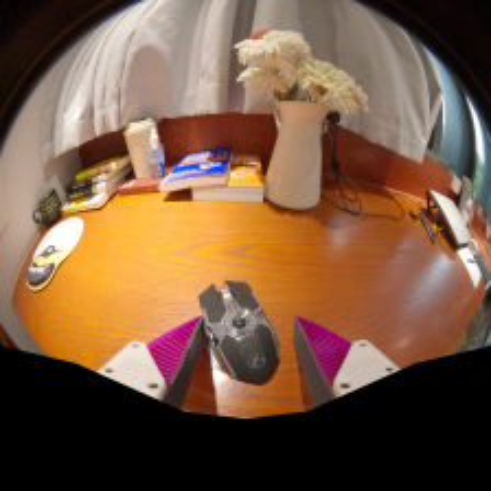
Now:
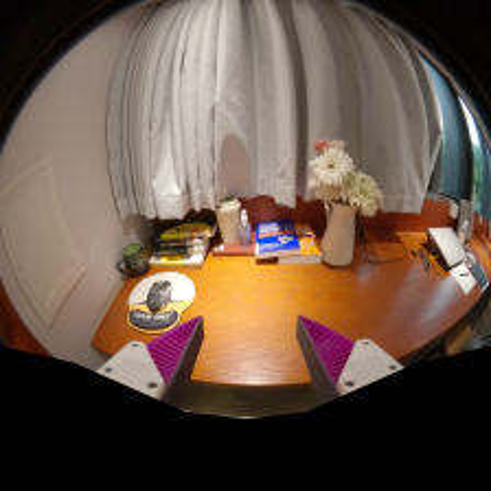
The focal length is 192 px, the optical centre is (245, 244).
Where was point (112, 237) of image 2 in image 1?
[32, 185]
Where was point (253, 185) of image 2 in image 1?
[175, 101]
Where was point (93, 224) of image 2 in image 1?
[16, 173]
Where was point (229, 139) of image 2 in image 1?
[143, 50]
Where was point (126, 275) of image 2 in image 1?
[42, 226]
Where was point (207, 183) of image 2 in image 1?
[109, 99]
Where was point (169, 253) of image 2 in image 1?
[78, 195]
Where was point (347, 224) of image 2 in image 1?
[306, 138]
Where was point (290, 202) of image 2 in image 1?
[212, 105]
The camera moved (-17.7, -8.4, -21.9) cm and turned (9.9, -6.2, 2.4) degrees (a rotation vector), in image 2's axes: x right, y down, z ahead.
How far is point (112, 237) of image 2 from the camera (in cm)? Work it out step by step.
Same point in image 1: (32, 185)
Lens distortion: too large to triangulate
Depth by eye ≈ 54.9 cm
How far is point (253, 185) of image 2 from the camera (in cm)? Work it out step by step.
Same point in image 1: (175, 101)
Lens distortion: too large to triangulate
Depth by eye ≈ 66.0 cm
